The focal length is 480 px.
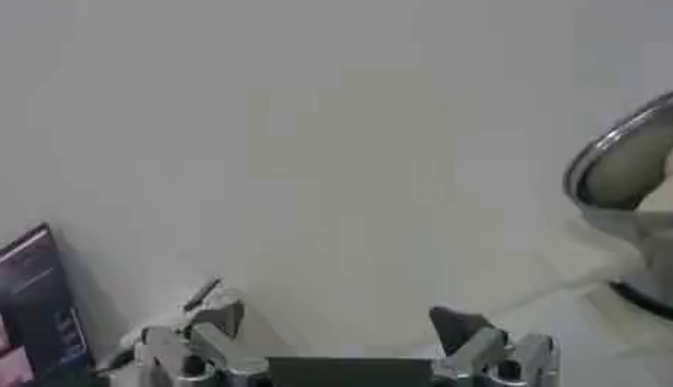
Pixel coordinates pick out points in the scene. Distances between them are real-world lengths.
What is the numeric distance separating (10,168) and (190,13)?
1.328 feet

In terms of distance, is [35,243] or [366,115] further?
[35,243]

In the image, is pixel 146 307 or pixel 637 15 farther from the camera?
pixel 146 307

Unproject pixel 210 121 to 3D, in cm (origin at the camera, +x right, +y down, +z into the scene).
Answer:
(-18.8, -10.7, 70.6)

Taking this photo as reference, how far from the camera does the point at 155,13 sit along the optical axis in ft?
2.248

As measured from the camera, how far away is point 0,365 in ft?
2.559

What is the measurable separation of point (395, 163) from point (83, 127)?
0.489 metres

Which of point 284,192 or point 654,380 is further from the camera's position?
point 284,192

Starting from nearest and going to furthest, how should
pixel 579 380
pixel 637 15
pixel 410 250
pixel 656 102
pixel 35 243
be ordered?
1. pixel 656 102
2. pixel 579 380
3. pixel 637 15
4. pixel 410 250
5. pixel 35 243

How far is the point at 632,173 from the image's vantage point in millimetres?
430

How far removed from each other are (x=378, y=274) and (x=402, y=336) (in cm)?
10.7

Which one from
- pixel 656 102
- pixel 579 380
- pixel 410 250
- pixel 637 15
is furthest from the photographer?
pixel 410 250

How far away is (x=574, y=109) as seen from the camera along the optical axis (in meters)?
0.623

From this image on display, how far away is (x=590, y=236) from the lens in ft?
1.063

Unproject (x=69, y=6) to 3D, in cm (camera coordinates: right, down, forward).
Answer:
(-40.3, -28.2, 70.2)

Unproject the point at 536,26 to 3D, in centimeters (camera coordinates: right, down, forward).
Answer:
(24.8, -20.7, 60.6)

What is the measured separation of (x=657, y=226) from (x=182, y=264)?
2.158 ft

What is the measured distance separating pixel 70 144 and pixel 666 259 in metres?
0.780

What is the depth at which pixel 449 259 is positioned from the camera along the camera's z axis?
0.698m

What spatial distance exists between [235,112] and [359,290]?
1.060 ft

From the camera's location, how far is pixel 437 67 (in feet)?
2.097

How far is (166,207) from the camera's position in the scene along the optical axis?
0.745 m

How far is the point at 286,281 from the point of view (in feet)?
2.436
